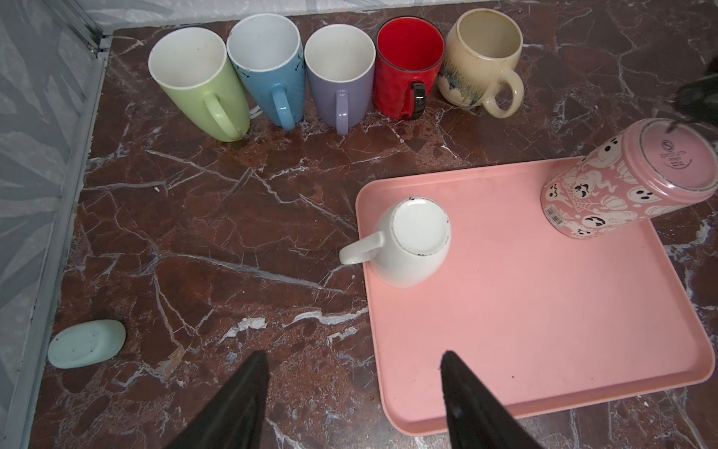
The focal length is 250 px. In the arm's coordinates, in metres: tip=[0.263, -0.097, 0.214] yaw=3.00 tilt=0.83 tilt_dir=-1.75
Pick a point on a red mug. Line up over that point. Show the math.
Red mug: at (410, 41)
Going straight down, the gripper lands at: (350, 337)
Error right in the image ~ 0.077 m
Error up in the image ~ 0.351 m
Image right, in the arm's axes = (cos(yaw), sin(yaw)) = (cos(3.00), sin(3.00)) = (-0.990, 0.141)
Image up, in the arm's axes = (-sin(yaw), cos(yaw)) = (-0.141, -0.990)
Move = error right * image right + error up * image up = 0.077 * (-0.990, 0.141) + 0.351 * (-0.141, -0.990) = (-0.126, -0.337) m
Goal = tip + move = (0.263, -0.097) + (-0.126, -0.337) = (0.137, -0.434) m
Distance to move = sqrt((-0.126)**2 + (-0.337)**2) = 0.360 m
Lined up before moving (within 0.02 m)? 0.360 >= 0.02, so no
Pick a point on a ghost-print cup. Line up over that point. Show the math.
Ghost-print cup: at (649, 173)
Going straight down, the gripper lands at: (350, 337)
Error right in the image ~ 0.266 m
Error up in the image ~ 0.132 m
Image right, in the arm's axes = (cos(yaw), sin(yaw)) = (cos(3.00), sin(3.00)) = (-0.990, 0.141)
Image up, in the arm's axes = (-sin(yaw), cos(yaw)) = (-0.141, -0.990)
Move = error right * image right + error up * image up = 0.266 * (-0.990, 0.141) + 0.132 * (-0.141, -0.990) = (-0.282, -0.093) m
Goal = tip + move = (0.263, -0.097) + (-0.282, -0.093) = (-0.019, -0.190) m
Distance to move = sqrt((-0.282)**2 + (-0.093)**2) = 0.297 m
Lined up before moving (within 0.02 m)? 0.297 >= 0.02, so no
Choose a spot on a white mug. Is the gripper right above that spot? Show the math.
White mug: at (405, 250)
Going straight down, the gripper lands at: (350, 337)
Error right in the image ~ 0.044 m
Error up in the image ~ 0.069 m
Image right, in the arm's axes = (cos(yaw), sin(yaw)) = (cos(3.00), sin(3.00)) = (-0.990, 0.141)
Image up, in the arm's axes = (-sin(yaw), cos(yaw)) = (-0.141, -0.990)
Move = error right * image right + error up * image up = 0.044 * (-0.990, 0.141) + 0.069 * (-0.141, -0.990) = (-0.053, -0.062) m
Goal = tip + move = (0.263, -0.097) + (-0.053, -0.062) = (0.210, -0.159) m
Distance to move = sqrt((-0.053)**2 + (-0.062)**2) = 0.082 m
Lined up (within 0.02 m)? 0.082 >= 0.02, so no
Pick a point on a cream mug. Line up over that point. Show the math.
Cream mug: at (484, 39)
Going straight down, the gripper lands at: (350, 337)
Error right in the image ~ 0.185 m
Error up in the image ~ 0.363 m
Image right, in the arm's axes = (cos(yaw), sin(yaw)) = (cos(3.00), sin(3.00)) = (-0.990, 0.141)
Image up, in the arm's axes = (-sin(yaw), cos(yaw)) = (-0.141, -0.990)
Move = error right * image right + error up * image up = 0.185 * (-0.990, 0.141) + 0.363 * (-0.141, -0.990) = (-0.234, -0.333) m
Goal = tip + move = (0.263, -0.097) + (-0.234, -0.333) = (0.029, -0.430) m
Distance to move = sqrt((-0.234)**2 + (-0.333)**2) = 0.407 m
Lined up before moving (within 0.02 m)? 0.407 >= 0.02, so no
